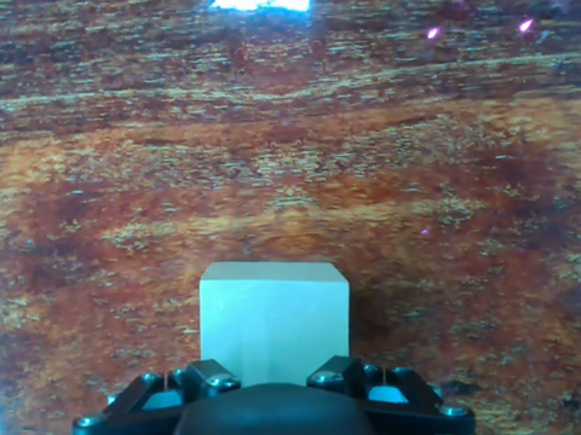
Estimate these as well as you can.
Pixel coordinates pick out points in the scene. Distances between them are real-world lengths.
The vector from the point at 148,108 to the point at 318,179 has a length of 9.2 cm.
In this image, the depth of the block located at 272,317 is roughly 17.7 cm.
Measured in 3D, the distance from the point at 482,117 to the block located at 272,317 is 15.9 cm.
